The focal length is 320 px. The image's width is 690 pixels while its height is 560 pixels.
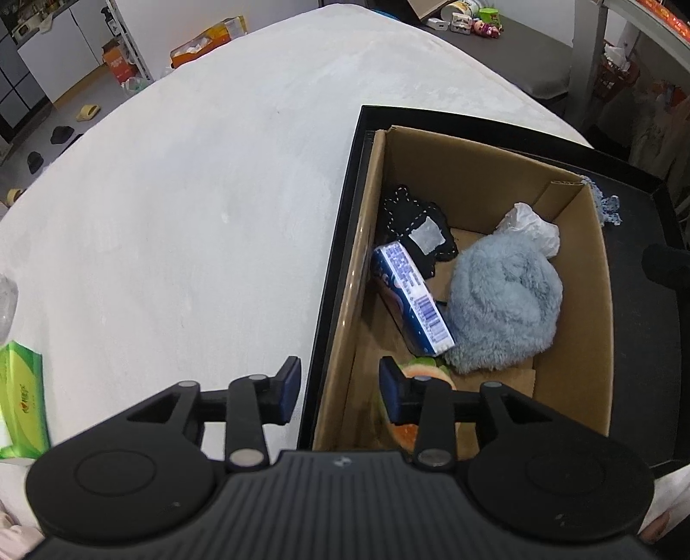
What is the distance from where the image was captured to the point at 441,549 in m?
0.04

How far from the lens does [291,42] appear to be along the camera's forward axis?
41.4 centimetres

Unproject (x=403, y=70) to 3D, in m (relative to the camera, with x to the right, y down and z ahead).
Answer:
(0.087, -0.293, 0.355)

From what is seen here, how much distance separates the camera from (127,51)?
1.11m

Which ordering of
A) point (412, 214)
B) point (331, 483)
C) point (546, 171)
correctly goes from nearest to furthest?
point (331, 483) < point (546, 171) < point (412, 214)

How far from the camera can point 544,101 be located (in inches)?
14.52

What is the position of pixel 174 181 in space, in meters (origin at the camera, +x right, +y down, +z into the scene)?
(-0.183, -0.118, 0.308)

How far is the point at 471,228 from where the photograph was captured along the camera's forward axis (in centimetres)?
23.9

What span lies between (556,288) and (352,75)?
362 mm

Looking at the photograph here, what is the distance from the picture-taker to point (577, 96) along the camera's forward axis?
0.38 meters

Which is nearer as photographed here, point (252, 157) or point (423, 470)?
point (423, 470)

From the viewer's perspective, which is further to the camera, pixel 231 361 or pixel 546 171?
pixel 231 361

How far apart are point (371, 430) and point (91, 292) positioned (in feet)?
0.99

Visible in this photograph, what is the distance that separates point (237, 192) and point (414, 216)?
17.3 cm

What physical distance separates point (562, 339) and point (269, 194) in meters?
0.27

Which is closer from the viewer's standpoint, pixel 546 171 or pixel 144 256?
pixel 546 171

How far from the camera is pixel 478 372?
197mm

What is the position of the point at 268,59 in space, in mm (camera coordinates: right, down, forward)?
(-111, -356, 398)

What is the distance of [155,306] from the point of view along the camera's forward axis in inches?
9.79

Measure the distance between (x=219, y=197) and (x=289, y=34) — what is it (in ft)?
1.26

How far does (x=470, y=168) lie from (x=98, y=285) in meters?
0.35

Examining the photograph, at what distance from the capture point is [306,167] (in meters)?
0.29

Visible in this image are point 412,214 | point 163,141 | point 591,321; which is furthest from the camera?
point 163,141
